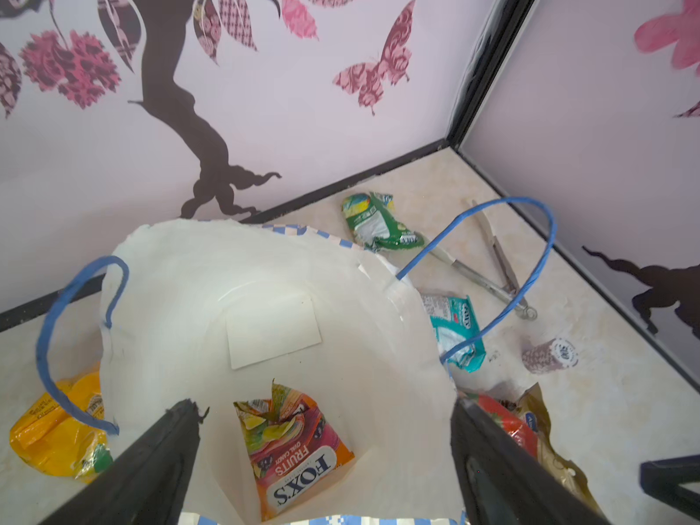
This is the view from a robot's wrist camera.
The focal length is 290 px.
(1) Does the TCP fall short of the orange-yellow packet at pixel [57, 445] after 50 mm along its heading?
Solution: Yep
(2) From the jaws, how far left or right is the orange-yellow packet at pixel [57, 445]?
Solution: My estimate is 27.3 cm to the left.
